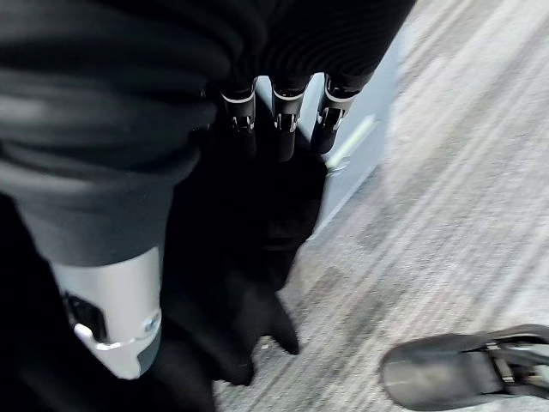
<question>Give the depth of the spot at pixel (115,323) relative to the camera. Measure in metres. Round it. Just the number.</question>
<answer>0.07</answer>
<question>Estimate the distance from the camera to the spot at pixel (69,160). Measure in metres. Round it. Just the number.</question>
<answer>0.05</answer>
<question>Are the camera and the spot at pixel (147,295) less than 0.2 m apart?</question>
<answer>Yes.</answer>
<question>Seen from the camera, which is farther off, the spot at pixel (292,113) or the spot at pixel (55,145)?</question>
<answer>spot at pixel (292,113)</answer>
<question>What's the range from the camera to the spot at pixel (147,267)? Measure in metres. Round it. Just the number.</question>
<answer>0.07</answer>
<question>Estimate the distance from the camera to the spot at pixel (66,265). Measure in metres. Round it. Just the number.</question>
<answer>0.06</answer>
